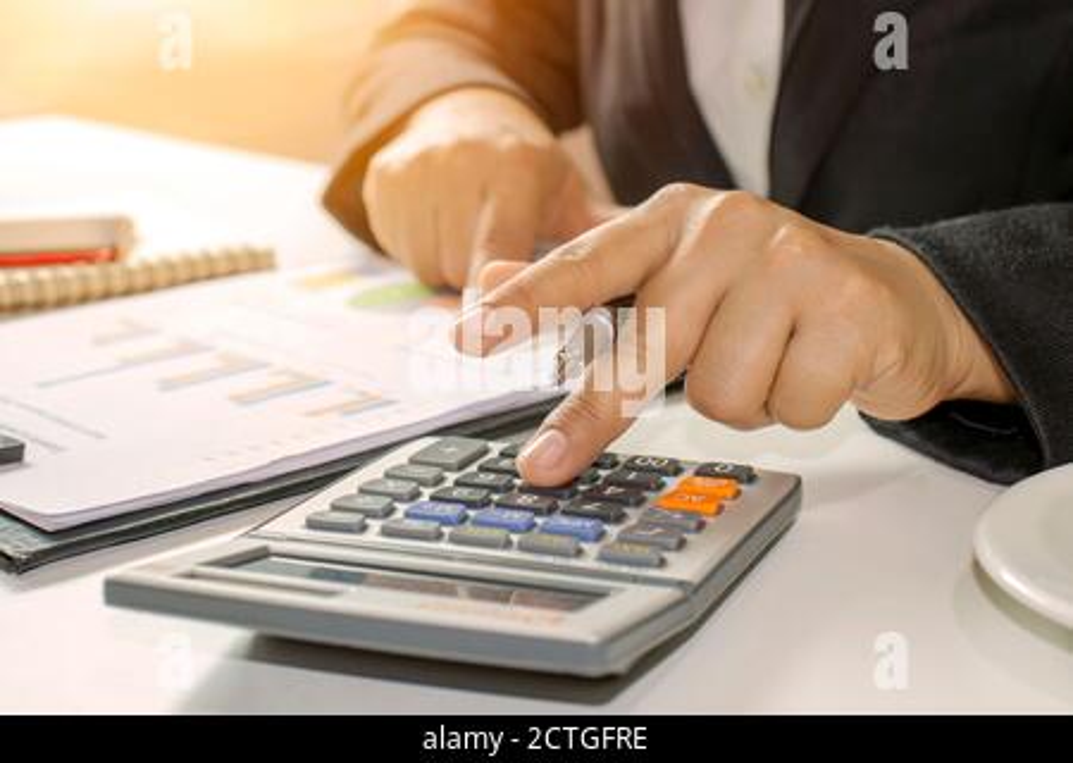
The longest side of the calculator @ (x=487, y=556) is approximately 178 mm.
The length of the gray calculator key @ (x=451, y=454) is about 22 mm.
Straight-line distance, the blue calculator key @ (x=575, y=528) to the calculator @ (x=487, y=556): 26 mm.
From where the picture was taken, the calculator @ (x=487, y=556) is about 578 mm away.
